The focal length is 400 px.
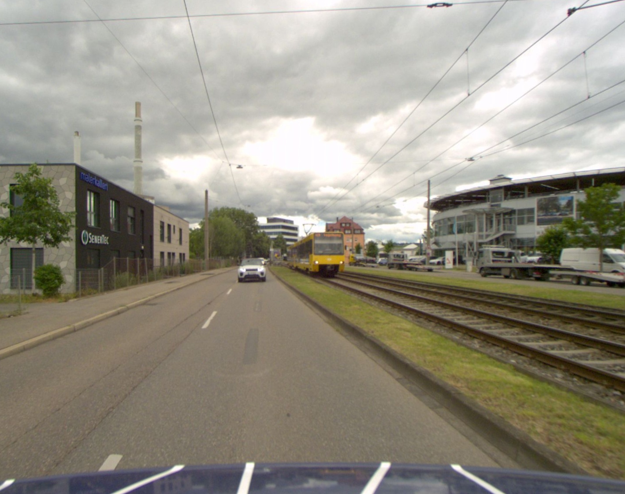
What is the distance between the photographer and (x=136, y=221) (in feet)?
110

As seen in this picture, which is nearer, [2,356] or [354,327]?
[2,356]

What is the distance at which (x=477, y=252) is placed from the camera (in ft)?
212

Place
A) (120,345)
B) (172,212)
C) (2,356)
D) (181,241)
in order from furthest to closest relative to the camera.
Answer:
(181,241) > (172,212) > (120,345) > (2,356)

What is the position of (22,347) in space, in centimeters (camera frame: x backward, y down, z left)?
(-674, 190, 549)

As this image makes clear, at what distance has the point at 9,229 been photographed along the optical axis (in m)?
14.2

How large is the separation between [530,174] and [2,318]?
219ft

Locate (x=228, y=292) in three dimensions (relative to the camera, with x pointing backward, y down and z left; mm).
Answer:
(-19164, 2257, 4266)

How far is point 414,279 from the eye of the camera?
86.2 ft

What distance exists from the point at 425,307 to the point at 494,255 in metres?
27.0

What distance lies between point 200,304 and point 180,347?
7.51 metres

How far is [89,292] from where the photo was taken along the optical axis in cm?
1514

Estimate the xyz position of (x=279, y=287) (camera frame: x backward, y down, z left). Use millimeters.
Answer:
(-20316, 2076, 1851)

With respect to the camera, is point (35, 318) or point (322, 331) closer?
point (322, 331)

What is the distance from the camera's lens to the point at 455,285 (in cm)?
2080

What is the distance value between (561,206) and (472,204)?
10.8 meters

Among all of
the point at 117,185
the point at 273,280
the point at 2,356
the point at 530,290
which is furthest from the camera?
the point at 117,185

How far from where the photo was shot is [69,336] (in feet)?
27.1

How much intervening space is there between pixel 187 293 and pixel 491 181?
2354 inches

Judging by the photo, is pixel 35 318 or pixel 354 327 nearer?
pixel 354 327

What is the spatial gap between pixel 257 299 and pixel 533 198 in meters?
60.0

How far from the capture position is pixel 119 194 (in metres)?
29.1

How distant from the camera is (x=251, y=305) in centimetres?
1318
